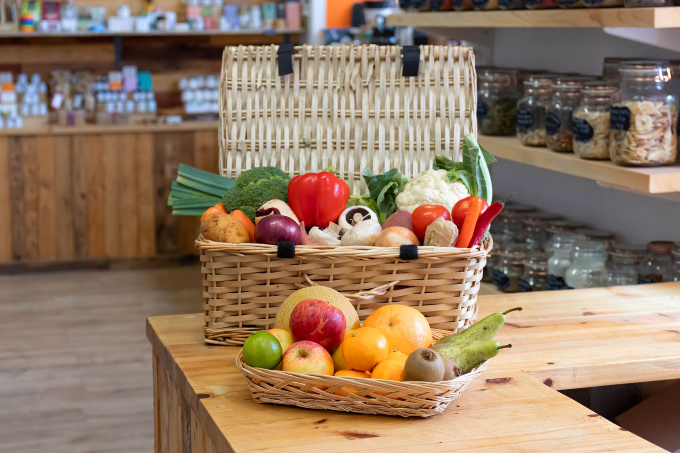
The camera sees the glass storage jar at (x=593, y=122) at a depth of 2.45 meters.
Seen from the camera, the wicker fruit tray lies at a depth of 1.60 meters.
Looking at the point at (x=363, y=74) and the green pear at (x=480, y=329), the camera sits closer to the green pear at (x=480, y=329).
